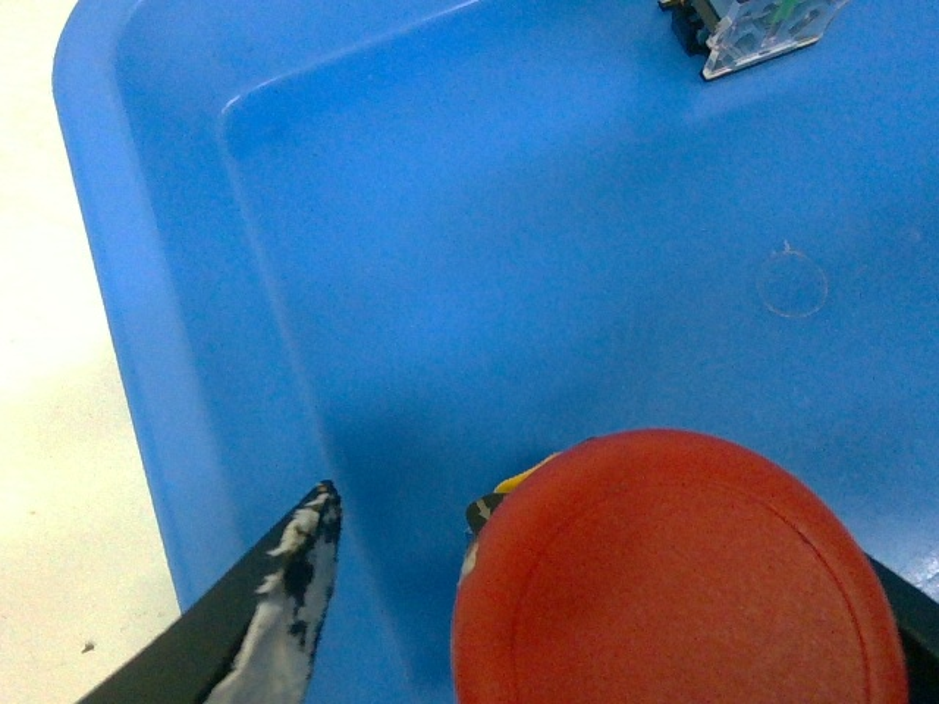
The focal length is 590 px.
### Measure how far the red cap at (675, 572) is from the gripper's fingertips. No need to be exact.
approximately 5 centimetres

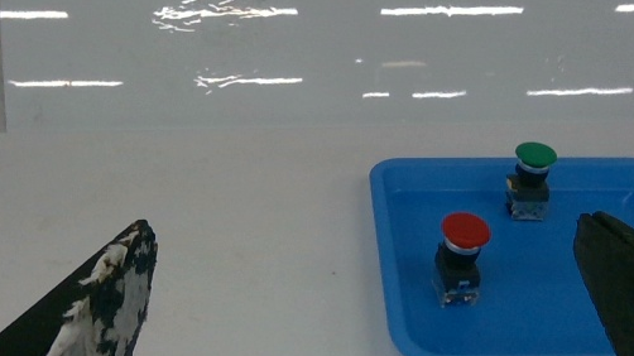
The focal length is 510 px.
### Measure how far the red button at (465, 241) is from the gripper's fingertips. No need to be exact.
approximately 31 centimetres

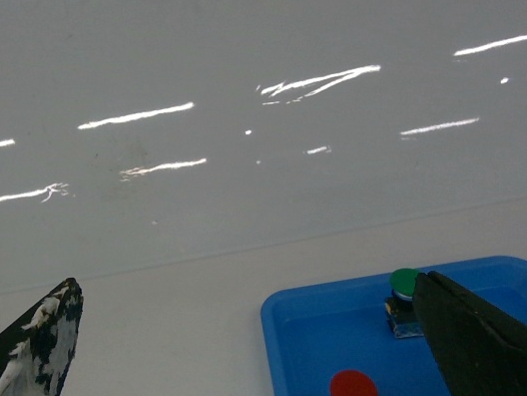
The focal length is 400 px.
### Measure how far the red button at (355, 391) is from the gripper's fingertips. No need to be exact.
approximately 29 centimetres

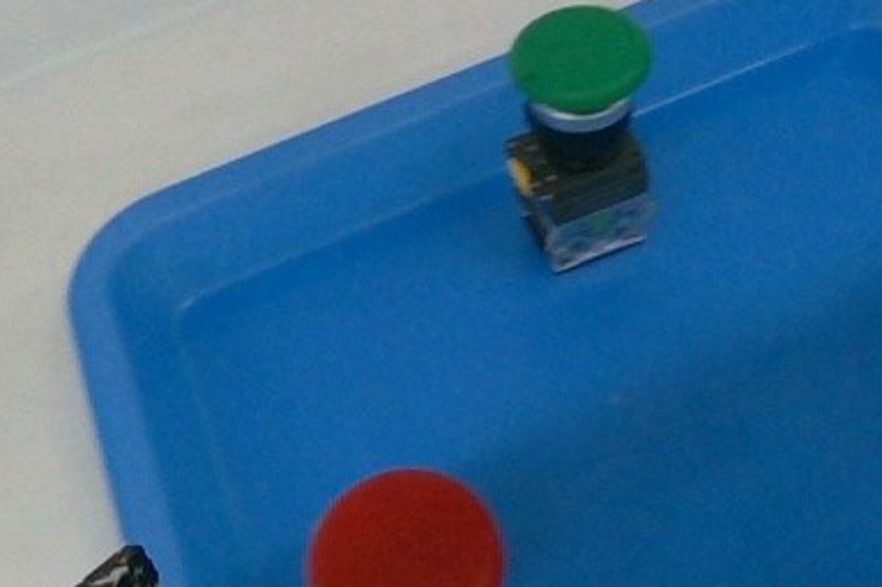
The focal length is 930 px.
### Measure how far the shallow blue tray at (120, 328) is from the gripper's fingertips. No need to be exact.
approximately 21 centimetres

